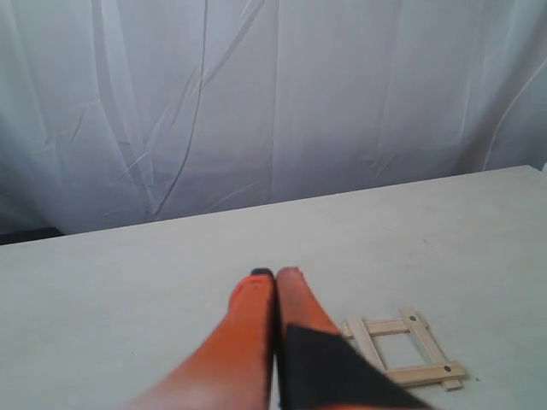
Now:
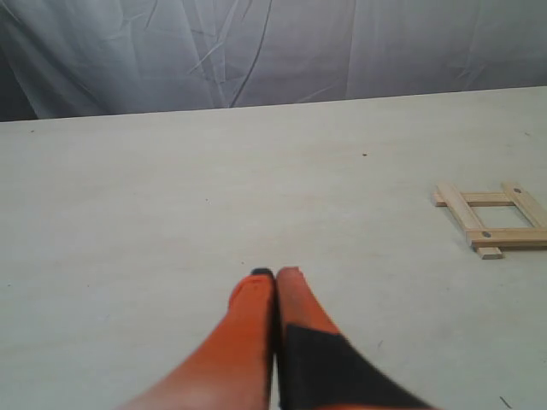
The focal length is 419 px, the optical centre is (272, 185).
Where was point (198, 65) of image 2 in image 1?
[126, 172]
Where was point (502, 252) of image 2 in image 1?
hidden
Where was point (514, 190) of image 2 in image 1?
[409, 318]
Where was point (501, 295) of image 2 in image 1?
out of view
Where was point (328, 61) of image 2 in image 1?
[253, 161]
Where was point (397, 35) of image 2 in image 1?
[314, 137]
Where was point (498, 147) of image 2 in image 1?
[400, 259]
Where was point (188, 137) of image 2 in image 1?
[114, 267]
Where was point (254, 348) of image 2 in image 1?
on the gripper
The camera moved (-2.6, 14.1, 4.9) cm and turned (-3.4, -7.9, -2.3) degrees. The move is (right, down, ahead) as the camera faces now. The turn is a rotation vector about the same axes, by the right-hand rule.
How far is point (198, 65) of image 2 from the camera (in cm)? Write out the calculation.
Match in image 1: (126, 172)
Lens distortion: small
With the camera's turn undone = (126, 172) rotated by (3.4, 7.9, 2.3) degrees = (189, 143)
Parallax in y = 143 - 65 = 78 px
Pixels from centre = 143 - 185 = -42 px
Depth = (focal length · move down - pixels from centre · move ahead) / parallax = (419 · 14.1 - (-42) · 4.9) / 78 = (5907.9 - (-205.8)) / 78 = 6113.7 / 78 = 78.4 cm
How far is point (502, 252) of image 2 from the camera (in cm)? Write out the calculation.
Match in image 1: hidden, so can't triangulate
Depth by eye ≈ 40.1 cm
